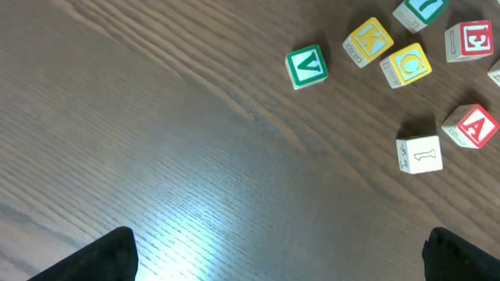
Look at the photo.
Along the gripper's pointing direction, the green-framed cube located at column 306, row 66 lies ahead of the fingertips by 22.3 cm.
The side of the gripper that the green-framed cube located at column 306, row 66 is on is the right.
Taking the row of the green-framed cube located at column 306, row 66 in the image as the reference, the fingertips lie below it.
